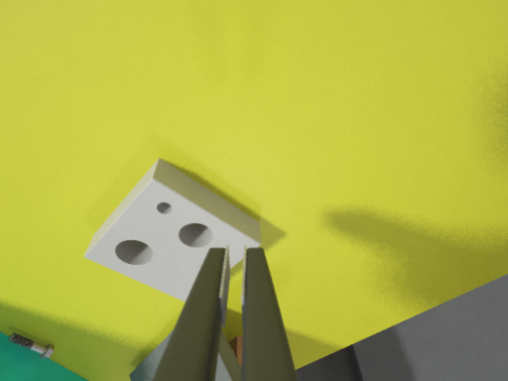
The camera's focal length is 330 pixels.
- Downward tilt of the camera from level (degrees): 53
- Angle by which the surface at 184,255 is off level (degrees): 0
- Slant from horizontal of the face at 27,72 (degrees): 0
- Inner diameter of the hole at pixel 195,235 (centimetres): 1.7
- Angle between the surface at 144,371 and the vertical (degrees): 35
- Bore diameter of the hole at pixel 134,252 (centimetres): 1.9
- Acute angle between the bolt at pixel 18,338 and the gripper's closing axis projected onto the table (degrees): 56
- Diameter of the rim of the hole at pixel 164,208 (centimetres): 0.7
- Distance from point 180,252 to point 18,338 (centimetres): 15.9
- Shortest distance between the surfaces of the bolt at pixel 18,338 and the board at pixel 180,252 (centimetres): 12.0
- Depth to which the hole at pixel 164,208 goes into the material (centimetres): 0.6
